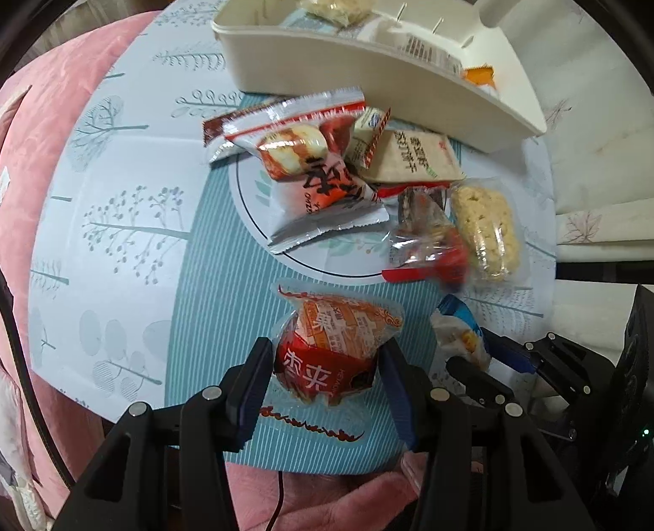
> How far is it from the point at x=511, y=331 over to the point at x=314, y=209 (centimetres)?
about 26.0cm
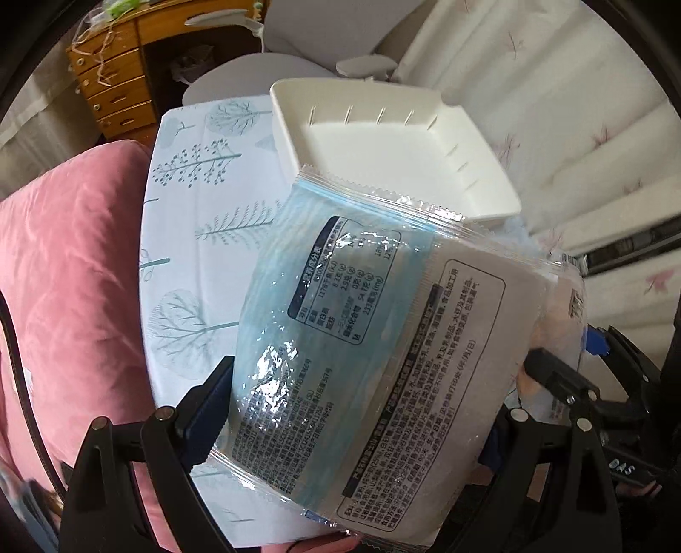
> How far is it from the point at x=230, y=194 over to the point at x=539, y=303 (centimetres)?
about 32.7cm
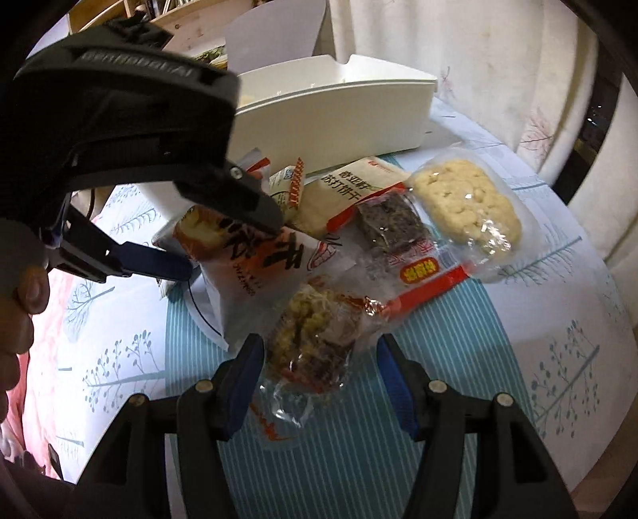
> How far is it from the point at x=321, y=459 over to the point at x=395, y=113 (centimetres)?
about 27.4cm
